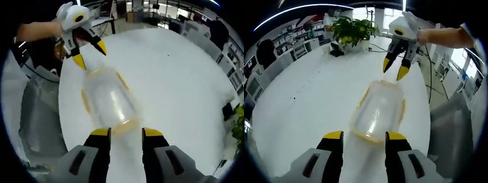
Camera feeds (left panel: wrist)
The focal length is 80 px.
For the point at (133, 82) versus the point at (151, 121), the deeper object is the point at (133, 82).
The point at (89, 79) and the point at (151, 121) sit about twenty-eight centimetres from each other.
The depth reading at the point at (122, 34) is fifty-six centimetres.
